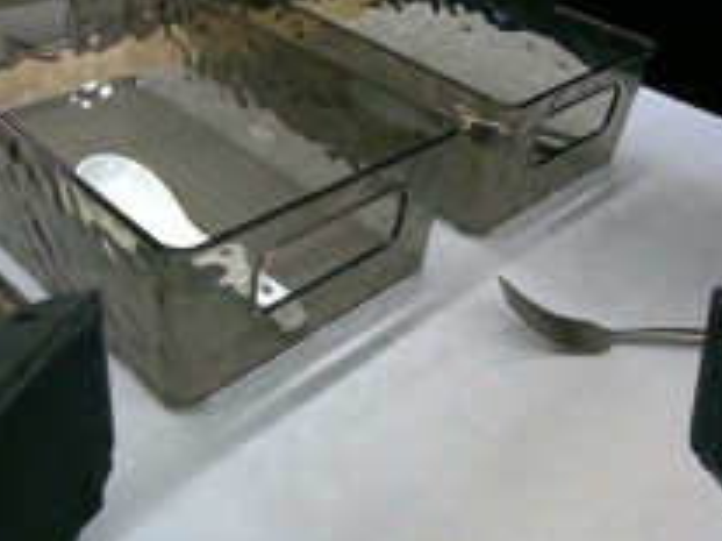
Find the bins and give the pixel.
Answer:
(301, 273)

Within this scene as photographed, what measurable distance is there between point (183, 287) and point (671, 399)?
21.1 cm

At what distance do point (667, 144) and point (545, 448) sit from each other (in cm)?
30.5

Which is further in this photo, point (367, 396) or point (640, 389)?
point (640, 389)

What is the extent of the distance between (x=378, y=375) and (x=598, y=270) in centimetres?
14.7

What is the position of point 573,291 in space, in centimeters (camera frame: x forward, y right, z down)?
(37.5, 10.5, 1.0)

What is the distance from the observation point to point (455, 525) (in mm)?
260

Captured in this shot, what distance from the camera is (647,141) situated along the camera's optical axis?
52.0 cm

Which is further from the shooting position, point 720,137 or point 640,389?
point 720,137

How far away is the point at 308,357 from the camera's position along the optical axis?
0.32m

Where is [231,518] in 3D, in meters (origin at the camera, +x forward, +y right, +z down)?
(0.250, -0.043, 0.082)

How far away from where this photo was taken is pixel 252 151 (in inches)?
17.20

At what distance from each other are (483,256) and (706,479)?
149 mm

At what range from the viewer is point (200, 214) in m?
0.38

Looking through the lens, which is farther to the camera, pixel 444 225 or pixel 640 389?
pixel 444 225

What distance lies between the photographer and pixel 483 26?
0.52 meters

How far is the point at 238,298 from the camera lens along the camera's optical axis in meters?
0.27

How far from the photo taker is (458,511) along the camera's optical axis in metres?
0.26
